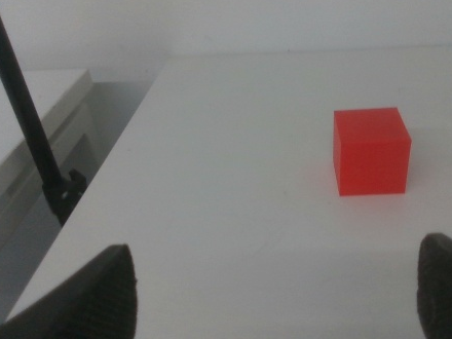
Question: If a conveyor moved the thin black pole at [13, 103] sideways until it reached the gripper, would it carry the thin black pole at [13, 103] left or right in the camera image?
(A) right
(B) left
Answer: A

Question: Which half of the photo would a careless crop have to discard to lose the red cube at [372, 151], left or right?
(A) left
(B) right
Answer: B

Question: If the red cube at [372, 151] is tapped gently on its left side as the camera sees it, so it shifts a bit, are the thin black pole at [13, 103] and the red cube at [372, 151] further apart or closer together afterwards?
(A) closer together
(B) further apart
Answer: B

